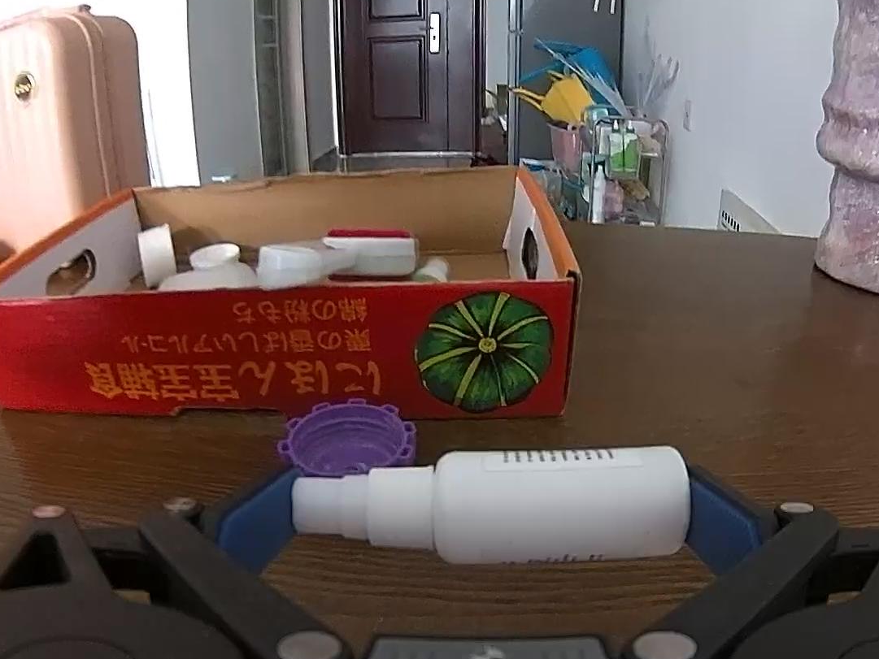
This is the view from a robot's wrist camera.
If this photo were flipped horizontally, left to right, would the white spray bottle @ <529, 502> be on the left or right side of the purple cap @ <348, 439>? left
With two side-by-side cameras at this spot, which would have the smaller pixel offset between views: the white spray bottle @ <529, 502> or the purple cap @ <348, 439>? the purple cap
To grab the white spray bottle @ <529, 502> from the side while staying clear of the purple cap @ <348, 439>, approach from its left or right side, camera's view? right
